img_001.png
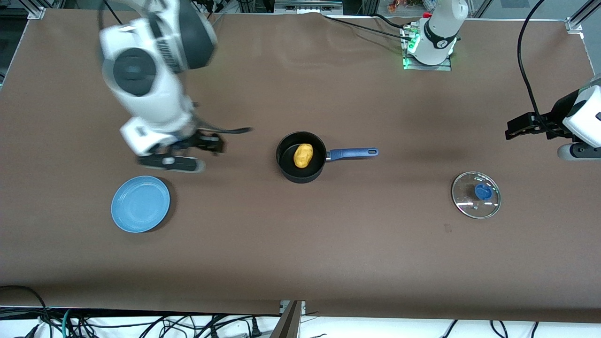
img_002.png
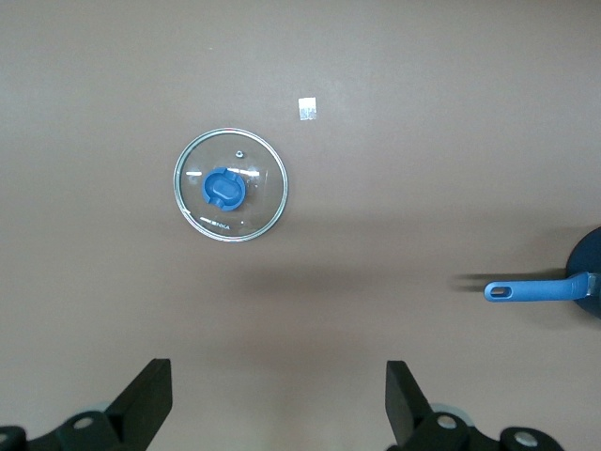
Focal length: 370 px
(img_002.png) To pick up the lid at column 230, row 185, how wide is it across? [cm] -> About 17.1 cm.
